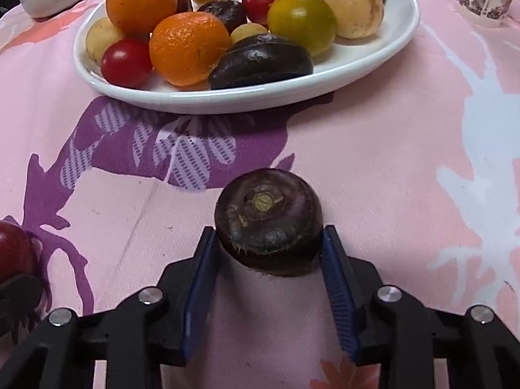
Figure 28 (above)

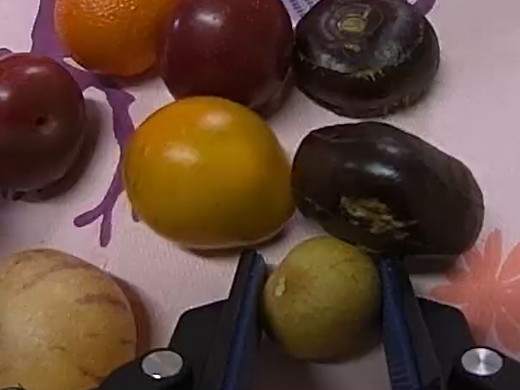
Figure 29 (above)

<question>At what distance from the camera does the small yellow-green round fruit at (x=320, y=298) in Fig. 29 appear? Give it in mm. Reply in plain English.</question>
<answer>The range from the camera to the small yellow-green round fruit at (x=320, y=298) in Fig. 29 is 104 millimetres.</answer>
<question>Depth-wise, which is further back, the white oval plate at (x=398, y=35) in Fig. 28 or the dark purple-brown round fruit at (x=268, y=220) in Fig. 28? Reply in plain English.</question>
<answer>Seen from the camera, of the white oval plate at (x=398, y=35) in Fig. 28 and the dark purple-brown round fruit at (x=268, y=220) in Fig. 28 the further one is the white oval plate.</answer>
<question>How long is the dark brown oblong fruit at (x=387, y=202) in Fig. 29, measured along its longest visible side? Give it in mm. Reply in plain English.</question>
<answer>The estimate for the length of the dark brown oblong fruit at (x=387, y=202) in Fig. 29 is 45 millimetres.</answer>
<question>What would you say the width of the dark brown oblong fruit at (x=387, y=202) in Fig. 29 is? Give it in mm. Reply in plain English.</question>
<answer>The physical width of the dark brown oblong fruit at (x=387, y=202) in Fig. 29 comes out to 26 millimetres.</answer>
